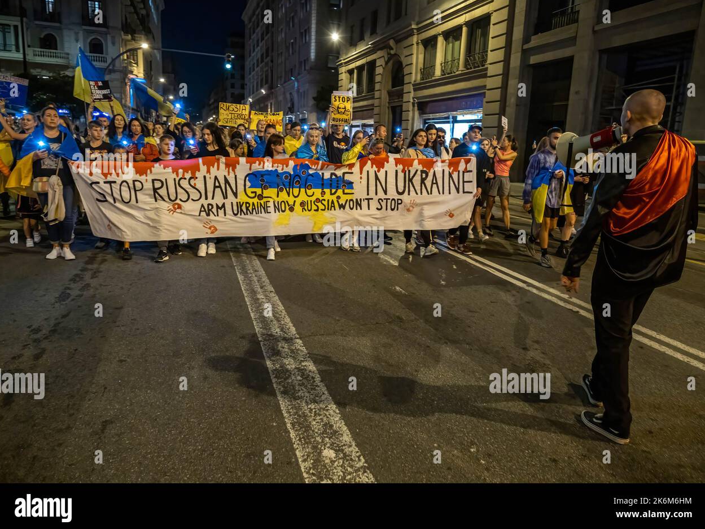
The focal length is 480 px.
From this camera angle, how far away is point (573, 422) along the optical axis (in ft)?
10.2

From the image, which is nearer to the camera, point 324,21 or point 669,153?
point 669,153

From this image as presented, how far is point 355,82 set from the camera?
41.5m

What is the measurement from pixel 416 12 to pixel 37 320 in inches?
1237

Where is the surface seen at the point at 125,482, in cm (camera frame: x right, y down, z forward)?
(-114, 109, 239)

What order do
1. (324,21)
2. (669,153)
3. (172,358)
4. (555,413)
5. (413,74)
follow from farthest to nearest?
(324,21)
(413,74)
(172,358)
(555,413)
(669,153)

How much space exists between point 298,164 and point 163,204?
2.17 meters

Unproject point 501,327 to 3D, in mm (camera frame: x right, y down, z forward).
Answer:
(1486, 625, 4760)

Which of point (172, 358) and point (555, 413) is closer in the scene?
point (555, 413)

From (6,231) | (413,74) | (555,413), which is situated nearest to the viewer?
(555,413)

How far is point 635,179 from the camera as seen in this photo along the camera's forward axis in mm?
2741

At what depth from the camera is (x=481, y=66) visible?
24.4m

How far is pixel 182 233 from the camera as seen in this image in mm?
7336

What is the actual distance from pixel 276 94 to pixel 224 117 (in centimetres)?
5822

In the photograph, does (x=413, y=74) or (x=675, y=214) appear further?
(x=413, y=74)

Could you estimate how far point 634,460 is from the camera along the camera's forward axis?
2.72 meters

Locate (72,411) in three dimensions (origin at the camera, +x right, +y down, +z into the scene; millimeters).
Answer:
(-1784, 935, 3046)

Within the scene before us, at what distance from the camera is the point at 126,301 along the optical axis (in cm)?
522

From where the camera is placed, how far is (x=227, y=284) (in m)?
5.94

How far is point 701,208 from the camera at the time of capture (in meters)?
13.7

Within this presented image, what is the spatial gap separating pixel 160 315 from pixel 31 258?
12.2 ft

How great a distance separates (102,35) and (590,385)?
60657mm

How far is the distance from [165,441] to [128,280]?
3818mm
